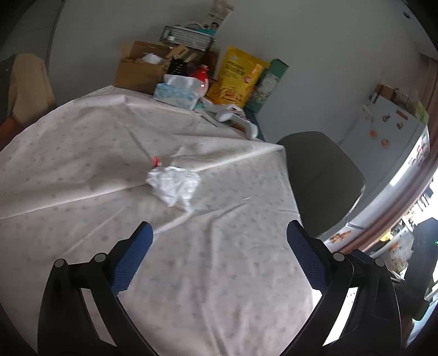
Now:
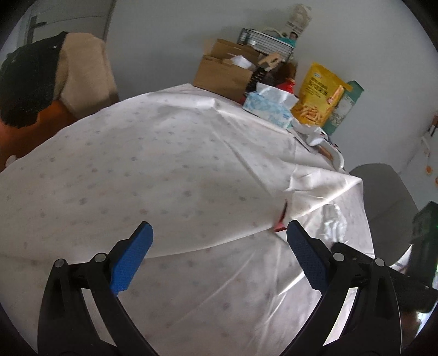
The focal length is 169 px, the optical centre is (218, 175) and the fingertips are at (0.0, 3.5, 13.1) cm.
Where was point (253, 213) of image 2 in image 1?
[131, 173]
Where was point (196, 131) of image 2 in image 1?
[104, 123]
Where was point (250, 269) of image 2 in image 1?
[125, 213]
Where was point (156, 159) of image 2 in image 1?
[71, 147]
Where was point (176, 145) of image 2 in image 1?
[86, 135]
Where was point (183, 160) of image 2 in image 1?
[89, 145]
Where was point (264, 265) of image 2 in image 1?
[137, 210]
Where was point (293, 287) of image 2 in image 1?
[169, 231]
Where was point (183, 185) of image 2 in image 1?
[85, 160]
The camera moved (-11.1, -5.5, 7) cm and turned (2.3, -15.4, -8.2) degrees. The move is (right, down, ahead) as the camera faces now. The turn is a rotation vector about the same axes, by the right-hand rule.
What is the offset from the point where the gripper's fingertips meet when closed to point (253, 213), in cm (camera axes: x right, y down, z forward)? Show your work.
Same point in image 1: (131, 173)
Lens distortion: too large to triangulate
Depth ≈ 20.9 cm
Right of the camera ≈ 4.5 cm
Down from the camera ≈ 4.8 cm
Offset = (right, down, depth) - fingertips = (4.5, 4.8, 20.9) - (0.0, 3.5, 13.1) = (4.5, 1.3, 7.8) cm
Between the fingers? no
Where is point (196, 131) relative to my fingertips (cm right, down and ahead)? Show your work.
Same point in image 1: (104, 123)
Lens distortion: too large to triangulate
Depth ≈ 29.4 cm
Right of the camera ≈ -4.1 cm
Down from the camera ≈ -7.9 cm
Offset = (right, down, depth) - fingertips = (-4.1, -7.9, 29.4) - (0.0, 3.5, 13.1) = (-4.1, -11.4, 16.3) cm
Between the fingers? no
